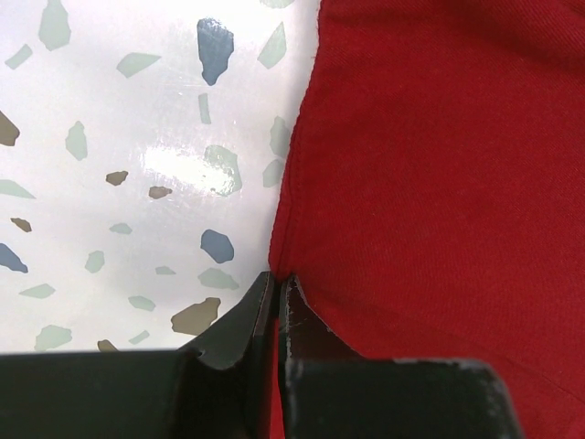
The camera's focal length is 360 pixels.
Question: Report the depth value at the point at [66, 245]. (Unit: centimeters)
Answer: 14.4cm

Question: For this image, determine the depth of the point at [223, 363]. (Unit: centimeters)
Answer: 6.3cm

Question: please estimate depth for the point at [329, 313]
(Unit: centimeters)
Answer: 15.3cm

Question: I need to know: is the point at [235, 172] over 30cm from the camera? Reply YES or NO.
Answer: NO

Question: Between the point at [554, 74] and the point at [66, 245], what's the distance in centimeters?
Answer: 19.4cm

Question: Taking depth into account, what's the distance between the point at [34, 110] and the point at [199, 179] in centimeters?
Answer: 6.2cm

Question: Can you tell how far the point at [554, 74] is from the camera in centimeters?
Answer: 12.2cm

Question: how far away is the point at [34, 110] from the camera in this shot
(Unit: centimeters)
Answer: 12.5cm

